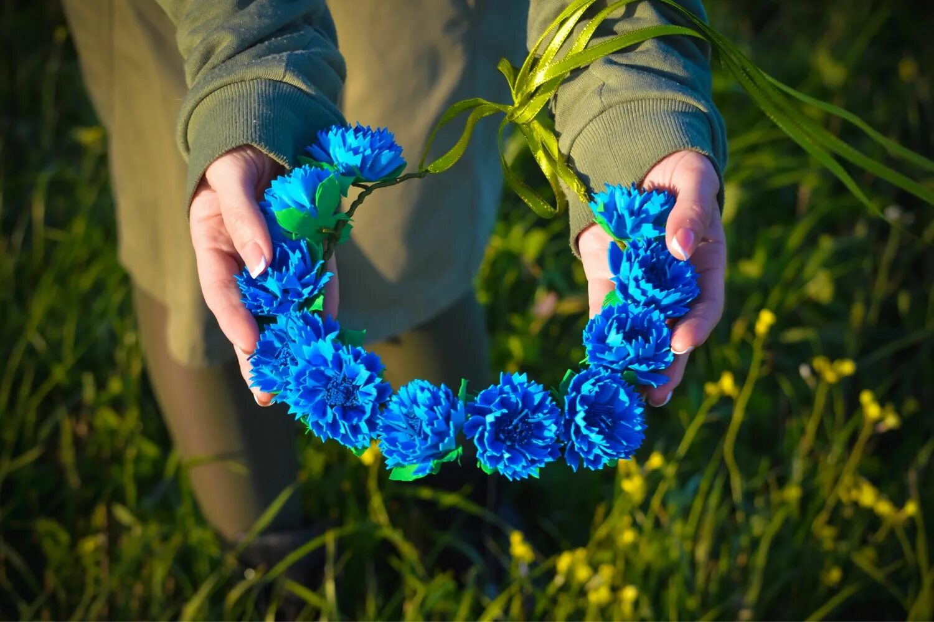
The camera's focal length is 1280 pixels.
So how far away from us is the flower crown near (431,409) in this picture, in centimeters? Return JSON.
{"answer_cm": 76.8}
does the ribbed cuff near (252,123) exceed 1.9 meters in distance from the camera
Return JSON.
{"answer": false}
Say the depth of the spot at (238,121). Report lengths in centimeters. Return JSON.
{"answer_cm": 80.5}
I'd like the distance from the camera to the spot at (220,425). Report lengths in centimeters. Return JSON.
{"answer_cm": 107.0}
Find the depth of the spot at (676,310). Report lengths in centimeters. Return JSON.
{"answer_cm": 80.3}
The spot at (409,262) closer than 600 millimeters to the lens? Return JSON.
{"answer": false}
